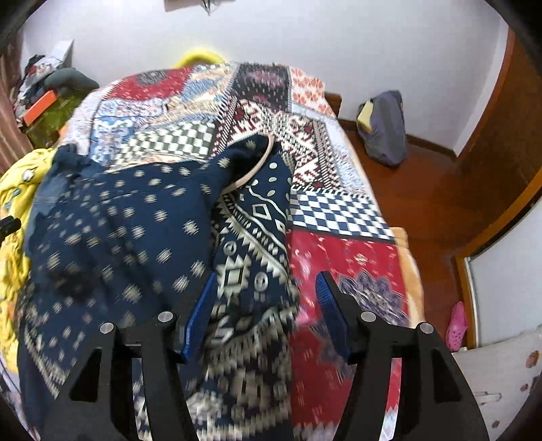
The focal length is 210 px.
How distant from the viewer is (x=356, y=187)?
32.9cm

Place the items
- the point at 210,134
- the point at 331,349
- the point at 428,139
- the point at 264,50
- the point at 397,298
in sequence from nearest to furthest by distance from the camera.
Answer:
the point at 331,349 < the point at 397,298 < the point at 210,134 < the point at 264,50 < the point at 428,139

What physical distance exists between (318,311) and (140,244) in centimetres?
17.2

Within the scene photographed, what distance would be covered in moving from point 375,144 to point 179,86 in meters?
1.089

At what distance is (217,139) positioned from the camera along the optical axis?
0.351m

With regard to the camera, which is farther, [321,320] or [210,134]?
[210,134]

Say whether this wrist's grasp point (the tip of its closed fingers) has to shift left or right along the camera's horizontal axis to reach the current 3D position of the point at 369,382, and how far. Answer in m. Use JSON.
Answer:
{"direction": "right", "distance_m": 0.029}

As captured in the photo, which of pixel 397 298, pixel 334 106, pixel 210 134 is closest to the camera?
pixel 397 298

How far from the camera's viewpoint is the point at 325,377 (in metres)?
0.145

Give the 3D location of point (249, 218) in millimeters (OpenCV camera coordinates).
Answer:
(-14, -4, 188)

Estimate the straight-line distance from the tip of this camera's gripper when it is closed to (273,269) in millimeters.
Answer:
36

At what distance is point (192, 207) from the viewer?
0.567 feet

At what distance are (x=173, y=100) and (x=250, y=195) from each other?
414 mm

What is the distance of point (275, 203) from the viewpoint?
0.191 m

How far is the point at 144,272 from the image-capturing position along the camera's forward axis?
14.5 centimetres

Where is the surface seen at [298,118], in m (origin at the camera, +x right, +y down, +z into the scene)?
(0.075, -0.230, 0.413)

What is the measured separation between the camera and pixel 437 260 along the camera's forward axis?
76.6cm

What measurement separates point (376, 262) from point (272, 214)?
0.138 m

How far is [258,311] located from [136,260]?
109 mm

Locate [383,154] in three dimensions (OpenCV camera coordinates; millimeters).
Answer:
(704, -408, 1046)

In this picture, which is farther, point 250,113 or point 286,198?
point 250,113

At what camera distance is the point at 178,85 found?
44.2 cm

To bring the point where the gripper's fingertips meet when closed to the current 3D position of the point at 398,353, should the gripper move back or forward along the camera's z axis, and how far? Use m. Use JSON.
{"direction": "back", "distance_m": 0.073}

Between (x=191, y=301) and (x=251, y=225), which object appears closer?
(x=191, y=301)

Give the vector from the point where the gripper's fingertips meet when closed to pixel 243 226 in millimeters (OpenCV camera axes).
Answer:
(-20, -34, 56)

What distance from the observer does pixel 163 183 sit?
19.4 centimetres

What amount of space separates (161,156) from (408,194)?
120.7 centimetres
